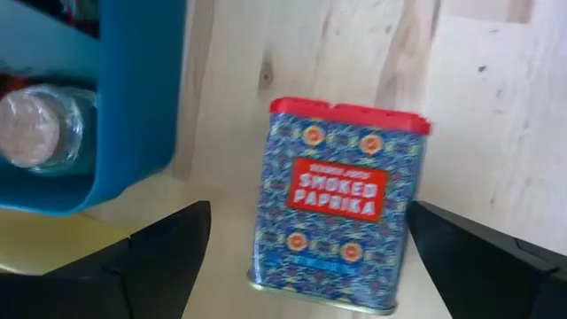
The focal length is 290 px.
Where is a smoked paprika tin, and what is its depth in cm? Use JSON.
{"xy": [345, 149], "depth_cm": 11.0}
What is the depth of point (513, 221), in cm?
14.9
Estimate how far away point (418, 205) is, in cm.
10.3
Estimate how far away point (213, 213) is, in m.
0.170
